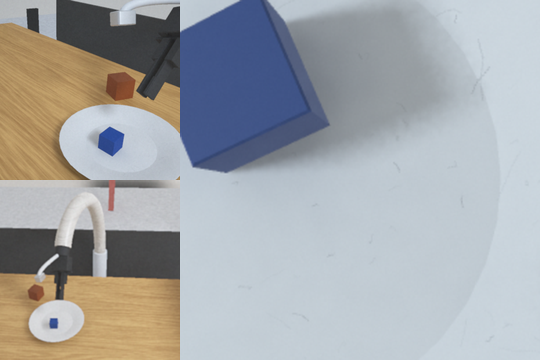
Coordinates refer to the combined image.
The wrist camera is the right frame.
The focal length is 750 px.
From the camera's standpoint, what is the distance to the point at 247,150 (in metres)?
0.197

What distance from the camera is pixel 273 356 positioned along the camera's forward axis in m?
0.216

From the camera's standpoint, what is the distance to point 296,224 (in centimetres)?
21.7

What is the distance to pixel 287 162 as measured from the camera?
0.716 ft
